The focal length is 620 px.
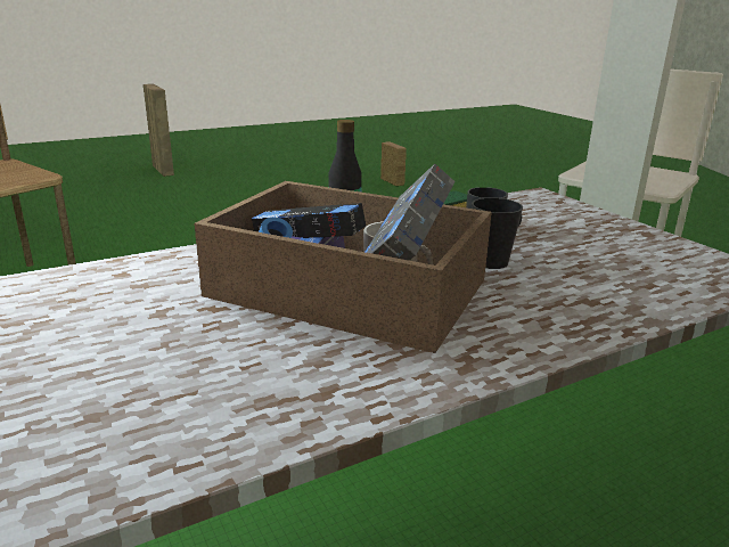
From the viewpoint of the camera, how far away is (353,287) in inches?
32.91

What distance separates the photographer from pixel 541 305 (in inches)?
37.57

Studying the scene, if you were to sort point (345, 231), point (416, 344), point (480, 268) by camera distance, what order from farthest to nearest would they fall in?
point (480, 268) → point (345, 231) → point (416, 344)

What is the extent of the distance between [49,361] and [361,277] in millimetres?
411

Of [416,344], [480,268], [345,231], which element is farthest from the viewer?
[480,268]

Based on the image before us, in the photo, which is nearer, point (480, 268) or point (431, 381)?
point (431, 381)

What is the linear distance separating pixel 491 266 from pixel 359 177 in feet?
0.919

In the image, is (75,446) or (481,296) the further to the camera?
(481,296)

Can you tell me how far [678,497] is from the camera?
4.902 feet

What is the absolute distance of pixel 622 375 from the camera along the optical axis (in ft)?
6.484

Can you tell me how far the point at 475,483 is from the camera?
1.523m

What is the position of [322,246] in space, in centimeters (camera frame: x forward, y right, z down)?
(83.7, -5.6, -3.6)

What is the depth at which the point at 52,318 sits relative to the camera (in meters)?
0.887

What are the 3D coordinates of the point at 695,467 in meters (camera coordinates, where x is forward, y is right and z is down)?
(1.591, 0.849, 0.499)

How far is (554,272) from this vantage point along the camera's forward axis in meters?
1.071

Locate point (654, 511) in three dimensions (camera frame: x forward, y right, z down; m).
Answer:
(1.452, 0.680, 0.557)

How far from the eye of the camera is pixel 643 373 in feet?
6.532

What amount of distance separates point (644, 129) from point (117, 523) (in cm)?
199.8

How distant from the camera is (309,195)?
1105mm

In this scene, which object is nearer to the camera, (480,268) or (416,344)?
(416,344)

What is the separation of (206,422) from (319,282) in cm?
25.7

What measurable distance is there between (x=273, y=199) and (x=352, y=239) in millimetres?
154

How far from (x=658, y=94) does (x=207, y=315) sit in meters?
1.703
